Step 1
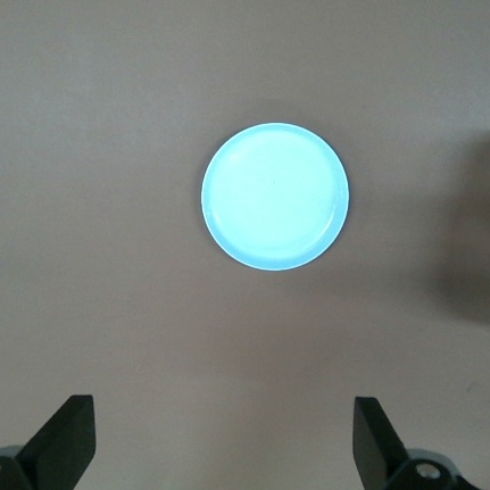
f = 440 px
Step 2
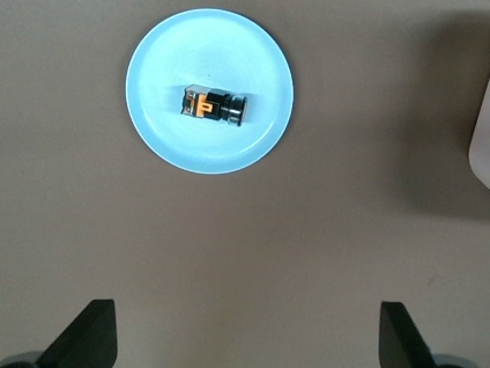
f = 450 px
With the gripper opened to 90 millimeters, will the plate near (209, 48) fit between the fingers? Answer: No
